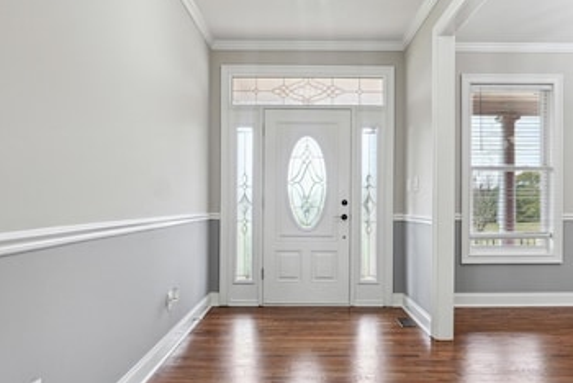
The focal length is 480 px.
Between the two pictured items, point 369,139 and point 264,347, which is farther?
point 369,139

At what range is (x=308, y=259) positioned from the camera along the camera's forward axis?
15.6 feet

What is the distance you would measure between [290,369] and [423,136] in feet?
7.31

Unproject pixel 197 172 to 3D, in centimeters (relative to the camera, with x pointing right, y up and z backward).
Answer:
(-78, 16, -428)

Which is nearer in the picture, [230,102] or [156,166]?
[156,166]

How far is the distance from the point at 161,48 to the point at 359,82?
224cm

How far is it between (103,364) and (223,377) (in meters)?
0.80

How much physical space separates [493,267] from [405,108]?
1.81 m

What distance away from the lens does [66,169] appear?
1.90 m

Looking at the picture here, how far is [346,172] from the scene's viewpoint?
4.75 meters

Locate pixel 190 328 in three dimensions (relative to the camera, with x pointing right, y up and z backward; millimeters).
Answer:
(-765, -1110, -3872)

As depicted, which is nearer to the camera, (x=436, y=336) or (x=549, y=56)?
(x=436, y=336)

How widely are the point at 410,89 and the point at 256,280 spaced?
2389 mm

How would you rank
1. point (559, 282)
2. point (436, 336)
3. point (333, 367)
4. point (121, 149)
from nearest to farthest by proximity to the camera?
point (121, 149)
point (333, 367)
point (436, 336)
point (559, 282)

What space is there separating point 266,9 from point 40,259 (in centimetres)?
297

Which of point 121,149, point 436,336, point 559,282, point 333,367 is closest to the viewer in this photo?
point 121,149

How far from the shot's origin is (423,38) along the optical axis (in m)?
4.02

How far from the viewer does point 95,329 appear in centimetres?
213

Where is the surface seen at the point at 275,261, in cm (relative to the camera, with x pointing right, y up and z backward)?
(-10, -70, -477)

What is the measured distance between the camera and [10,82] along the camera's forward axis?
5.11 feet

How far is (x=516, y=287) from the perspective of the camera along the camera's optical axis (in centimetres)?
463

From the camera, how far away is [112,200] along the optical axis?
92.2 inches

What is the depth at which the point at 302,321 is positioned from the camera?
162 inches
